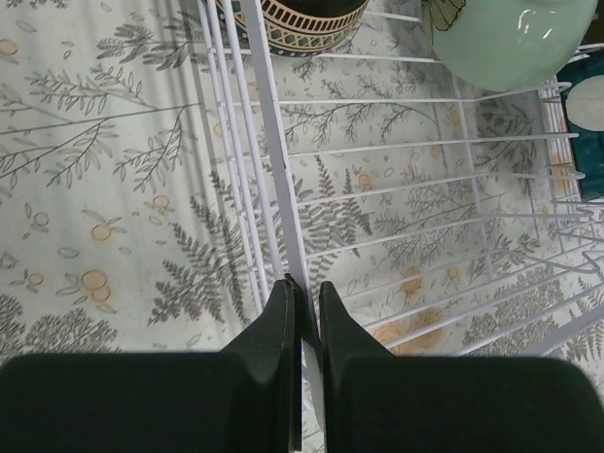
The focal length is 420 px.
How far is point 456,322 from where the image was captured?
32.9 centimetres

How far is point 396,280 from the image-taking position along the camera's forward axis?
11.93 inches

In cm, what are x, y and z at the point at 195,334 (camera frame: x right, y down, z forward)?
(-5.9, 6.0, 23.2)

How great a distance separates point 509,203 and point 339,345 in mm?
347

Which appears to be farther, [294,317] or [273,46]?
[273,46]

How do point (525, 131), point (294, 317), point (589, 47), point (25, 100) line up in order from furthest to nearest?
point (525, 131) > point (589, 47) > point (25, 100) > point (294, 317)

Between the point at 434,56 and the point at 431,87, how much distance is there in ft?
0.09

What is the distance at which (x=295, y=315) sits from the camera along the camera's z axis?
0.365 feet

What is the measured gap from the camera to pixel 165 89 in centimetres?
23.7

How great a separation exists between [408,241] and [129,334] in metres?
0.20

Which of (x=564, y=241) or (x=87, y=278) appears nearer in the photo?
(x=87, y=278)

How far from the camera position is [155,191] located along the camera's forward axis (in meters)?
0.23

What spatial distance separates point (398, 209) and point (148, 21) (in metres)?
0.20

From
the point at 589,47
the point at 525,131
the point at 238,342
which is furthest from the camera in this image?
the point at 525,131

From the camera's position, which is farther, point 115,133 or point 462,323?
point 462,323

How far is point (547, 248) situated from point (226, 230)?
0.32 metres

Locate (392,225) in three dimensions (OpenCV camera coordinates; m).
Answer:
(0.067, -0.001, 0.307)

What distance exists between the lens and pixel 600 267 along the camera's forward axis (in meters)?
0.44

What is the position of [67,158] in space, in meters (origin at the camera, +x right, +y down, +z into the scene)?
(-0.116, -0.033, 0.211)

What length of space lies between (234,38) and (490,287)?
29.0 cm

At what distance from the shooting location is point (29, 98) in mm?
206

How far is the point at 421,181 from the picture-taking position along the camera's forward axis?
32.5 cm

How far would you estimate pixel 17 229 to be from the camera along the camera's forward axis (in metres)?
0.20
